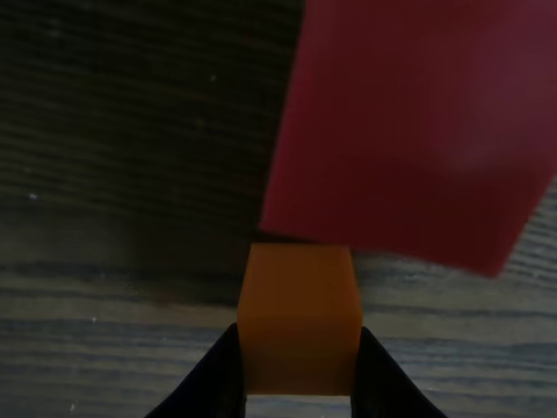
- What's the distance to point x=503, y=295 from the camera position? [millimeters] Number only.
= 102
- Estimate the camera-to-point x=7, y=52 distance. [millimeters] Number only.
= 82
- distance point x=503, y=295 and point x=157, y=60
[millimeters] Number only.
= 107
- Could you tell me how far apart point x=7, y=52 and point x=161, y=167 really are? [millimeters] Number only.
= 39
